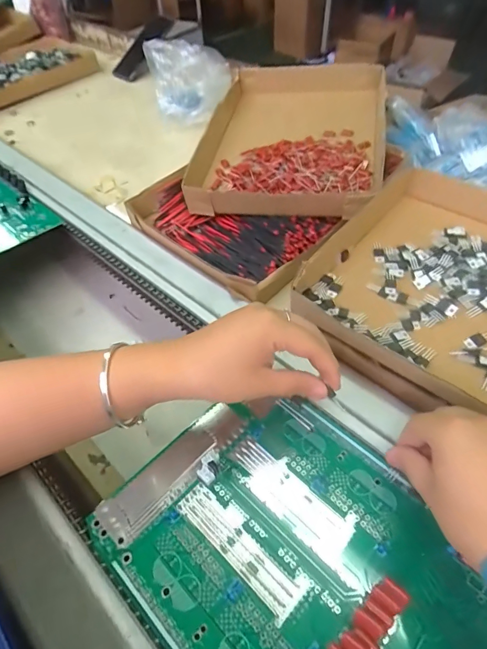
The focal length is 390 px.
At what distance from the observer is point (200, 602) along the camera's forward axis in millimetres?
242

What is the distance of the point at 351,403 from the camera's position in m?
0.316

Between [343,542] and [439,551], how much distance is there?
6.1cm

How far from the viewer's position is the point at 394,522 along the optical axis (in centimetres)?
26.7

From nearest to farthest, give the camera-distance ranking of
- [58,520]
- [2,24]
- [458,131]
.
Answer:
[58,520]
[458,131]
[2,24]

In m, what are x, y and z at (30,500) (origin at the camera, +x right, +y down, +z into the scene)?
(-0.150, 0.125, 0.275)

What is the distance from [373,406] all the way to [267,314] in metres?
0.129

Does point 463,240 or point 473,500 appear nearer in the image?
point 473,500

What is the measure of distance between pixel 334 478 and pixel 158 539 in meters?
0.132

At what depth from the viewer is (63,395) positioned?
0.260m

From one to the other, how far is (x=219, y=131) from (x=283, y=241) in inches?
9.42

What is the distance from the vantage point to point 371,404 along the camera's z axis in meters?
0.314

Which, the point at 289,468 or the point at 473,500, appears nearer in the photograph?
the point at 473,500

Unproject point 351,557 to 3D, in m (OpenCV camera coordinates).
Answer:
(0.071, 0.153, 0.255)

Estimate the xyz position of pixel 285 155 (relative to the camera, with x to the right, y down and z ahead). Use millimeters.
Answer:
(55, -221, 507)

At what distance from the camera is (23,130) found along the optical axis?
0.799 meters

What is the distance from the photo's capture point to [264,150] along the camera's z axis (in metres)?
0.525

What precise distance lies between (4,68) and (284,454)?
3.510ft

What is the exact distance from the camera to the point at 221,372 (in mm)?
252

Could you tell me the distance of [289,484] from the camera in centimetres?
28.8

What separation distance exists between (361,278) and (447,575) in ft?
0.782

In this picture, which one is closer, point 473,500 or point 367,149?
point 473,500

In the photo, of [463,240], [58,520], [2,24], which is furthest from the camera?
[2,24]
